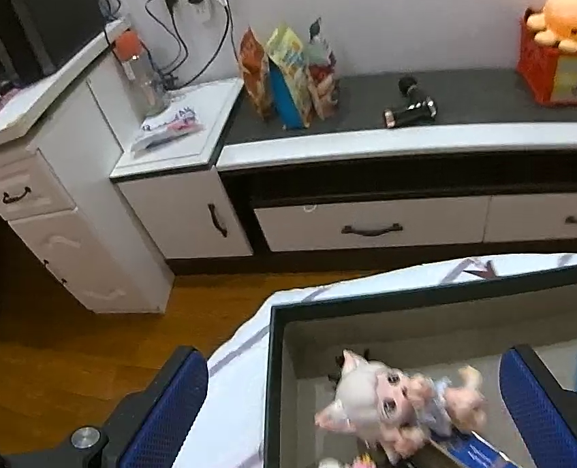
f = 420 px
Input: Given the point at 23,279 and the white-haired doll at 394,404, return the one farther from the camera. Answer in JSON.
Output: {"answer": "point at 23,279"}
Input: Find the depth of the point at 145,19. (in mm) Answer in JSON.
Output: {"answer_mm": 1057}
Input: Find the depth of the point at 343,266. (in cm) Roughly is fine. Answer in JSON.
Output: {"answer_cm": 119}
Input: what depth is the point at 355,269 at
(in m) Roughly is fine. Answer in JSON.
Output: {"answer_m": 1.19}
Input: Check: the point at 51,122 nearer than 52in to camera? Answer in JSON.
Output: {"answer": true}
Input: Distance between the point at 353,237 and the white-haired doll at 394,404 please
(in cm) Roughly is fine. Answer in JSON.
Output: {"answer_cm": 91}
